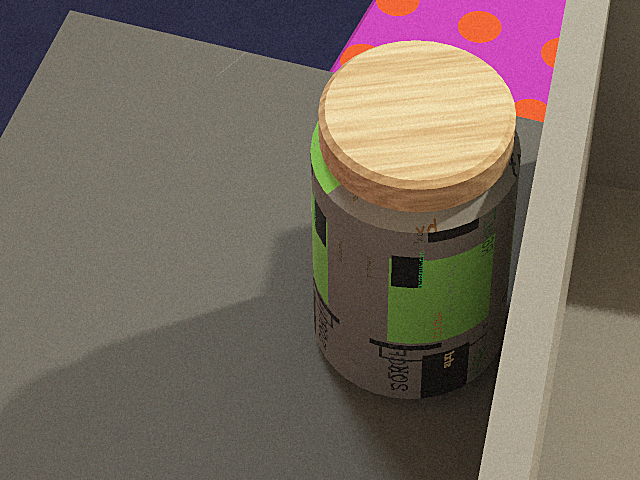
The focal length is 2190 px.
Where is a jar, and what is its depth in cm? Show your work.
Pixel: (413, 217)
Edges: (312, 221), (514, 217)
Span in the image = √((514 − 312)² + (221 − 217)²) = 202 px
Real span ≈ 6.5 cm
Depth = focal length × real span ÷ span in the image = 2190 × 6.5 ÷ 202 = 70.5 cm
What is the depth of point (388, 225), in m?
0.68
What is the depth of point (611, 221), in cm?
80.2
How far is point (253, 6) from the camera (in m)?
2.02
